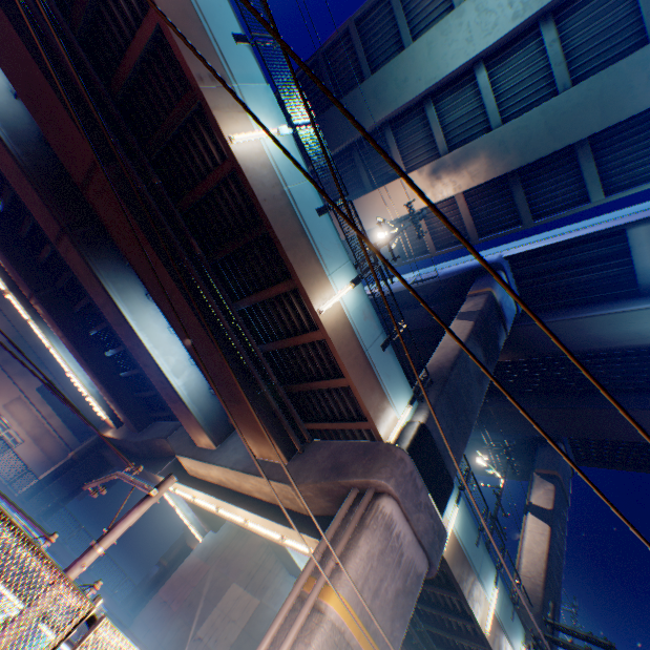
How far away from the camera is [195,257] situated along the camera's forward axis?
11.1 meters

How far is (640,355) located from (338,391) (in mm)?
20305

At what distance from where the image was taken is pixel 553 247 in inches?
784

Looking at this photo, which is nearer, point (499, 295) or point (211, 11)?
point (211, 11)

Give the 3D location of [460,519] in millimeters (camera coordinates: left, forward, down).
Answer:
(-5529, 13798, 7940)

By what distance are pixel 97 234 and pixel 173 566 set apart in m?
33.8

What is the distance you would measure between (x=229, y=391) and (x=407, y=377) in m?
22.5

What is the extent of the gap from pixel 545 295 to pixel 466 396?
11.8 meters

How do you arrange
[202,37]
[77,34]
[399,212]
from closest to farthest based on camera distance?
[202,37], [77,34], [399,212]

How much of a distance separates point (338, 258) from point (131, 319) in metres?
9.61

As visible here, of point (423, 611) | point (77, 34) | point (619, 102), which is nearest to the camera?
point (77, 34)

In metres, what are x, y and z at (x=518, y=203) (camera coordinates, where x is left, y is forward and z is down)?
(-10.64, 18.67, -6.72)

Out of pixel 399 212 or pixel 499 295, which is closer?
pixel 499 295

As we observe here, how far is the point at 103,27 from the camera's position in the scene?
900cm

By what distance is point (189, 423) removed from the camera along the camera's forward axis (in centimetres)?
1660

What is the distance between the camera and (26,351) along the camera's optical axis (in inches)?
1423

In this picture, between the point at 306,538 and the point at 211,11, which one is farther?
the point at 306,538

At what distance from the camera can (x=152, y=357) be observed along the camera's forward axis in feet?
48.7

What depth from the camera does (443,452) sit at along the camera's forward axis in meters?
12.4

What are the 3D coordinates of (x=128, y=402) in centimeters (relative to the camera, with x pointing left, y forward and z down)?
(1388, 2355, 548)

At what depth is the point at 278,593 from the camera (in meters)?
19.4

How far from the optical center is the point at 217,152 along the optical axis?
9.26 m

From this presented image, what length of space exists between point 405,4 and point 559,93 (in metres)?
8.98
